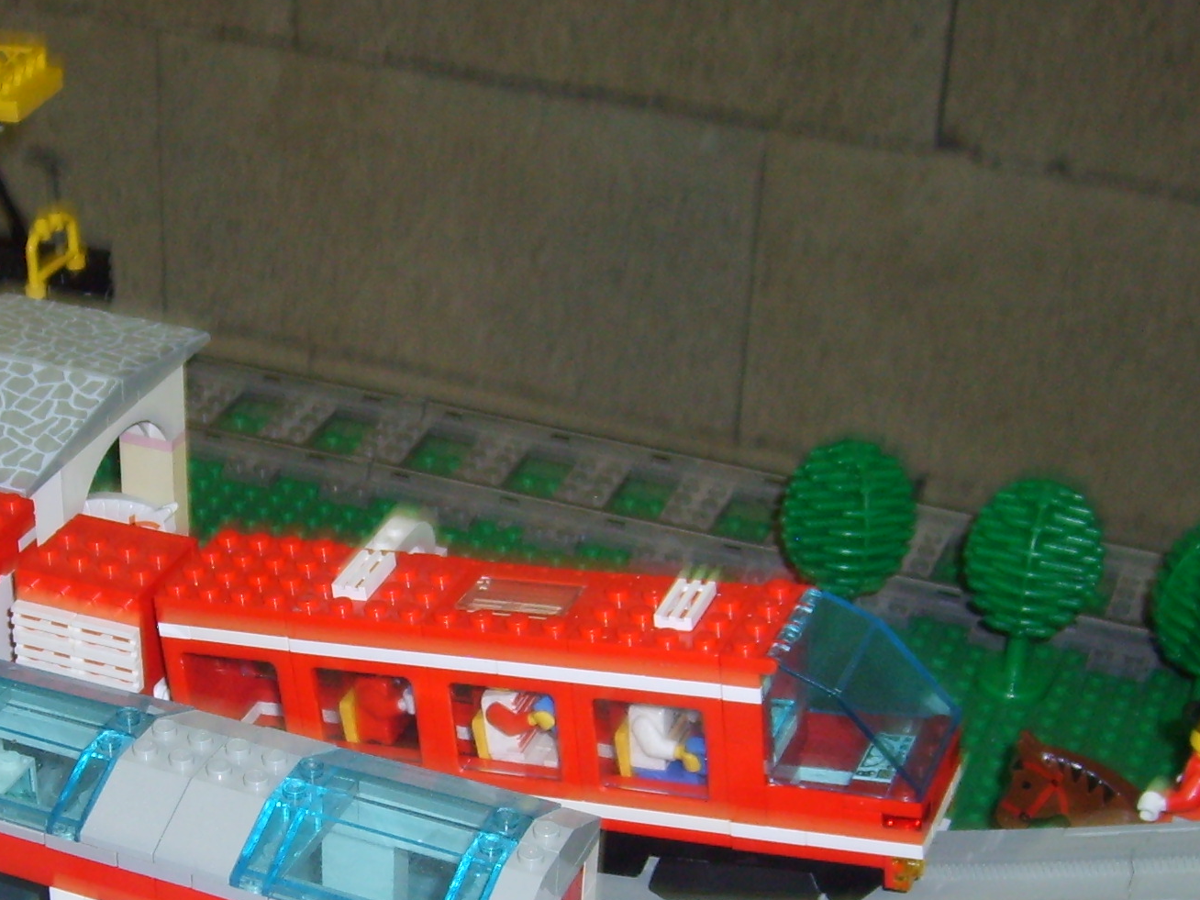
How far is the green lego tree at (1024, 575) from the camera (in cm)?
62.4
